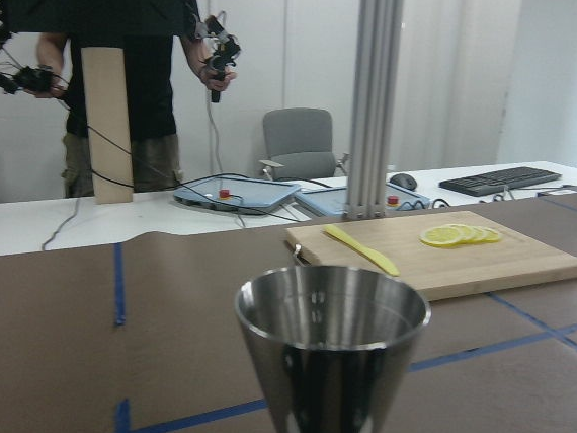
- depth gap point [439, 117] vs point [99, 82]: 1568 millimetres
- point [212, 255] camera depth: 650 millimetres
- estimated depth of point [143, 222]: 1104 millimetres
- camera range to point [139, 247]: 665 millimetres
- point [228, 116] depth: 2603 millimetres
